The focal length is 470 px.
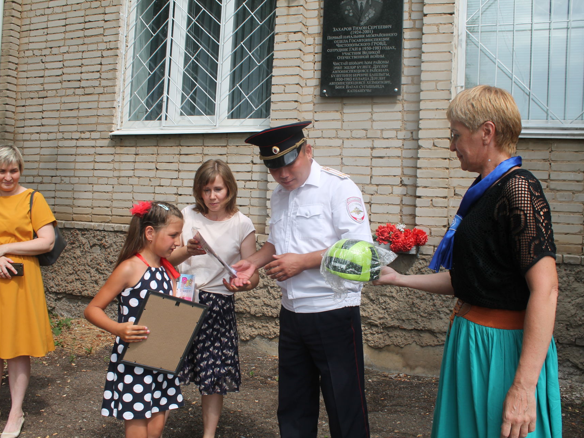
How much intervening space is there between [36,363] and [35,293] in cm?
171

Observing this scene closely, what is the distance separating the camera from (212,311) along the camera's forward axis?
111 inches

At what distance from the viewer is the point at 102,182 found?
547cm

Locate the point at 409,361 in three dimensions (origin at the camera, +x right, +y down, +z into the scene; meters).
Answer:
(1.07, 1.30, 4.34)

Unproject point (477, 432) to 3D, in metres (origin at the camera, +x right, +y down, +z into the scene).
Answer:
(0.62, 0.72, 1.60)

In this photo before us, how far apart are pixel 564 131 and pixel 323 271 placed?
10.4 feet

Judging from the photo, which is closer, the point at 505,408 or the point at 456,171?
the point at 505,408

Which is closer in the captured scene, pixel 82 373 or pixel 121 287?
pixel 121 287

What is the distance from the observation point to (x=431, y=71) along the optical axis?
4.29 meters

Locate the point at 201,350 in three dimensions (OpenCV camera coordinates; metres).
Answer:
(-0.53, 0.78, 2.81)

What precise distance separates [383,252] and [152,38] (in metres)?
4.78

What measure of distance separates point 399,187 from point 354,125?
740 millimetres

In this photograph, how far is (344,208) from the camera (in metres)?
2.26

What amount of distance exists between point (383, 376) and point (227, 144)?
2.78 m

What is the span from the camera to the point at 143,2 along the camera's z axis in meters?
5.59

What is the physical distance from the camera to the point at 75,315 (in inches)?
223

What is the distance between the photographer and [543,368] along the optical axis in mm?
1549

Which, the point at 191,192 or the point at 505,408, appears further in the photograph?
the point at 191,192

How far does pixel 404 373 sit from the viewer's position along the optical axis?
4.35 metres

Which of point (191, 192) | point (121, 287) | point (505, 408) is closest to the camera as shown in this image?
point (505, 408)

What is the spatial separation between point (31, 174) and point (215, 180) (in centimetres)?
402

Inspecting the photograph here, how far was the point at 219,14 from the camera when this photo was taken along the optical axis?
5.35m

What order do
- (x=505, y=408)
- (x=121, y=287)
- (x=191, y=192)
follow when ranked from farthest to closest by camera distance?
(x=191, y=192) > (x=121, y=287) > (x=505, y=408)
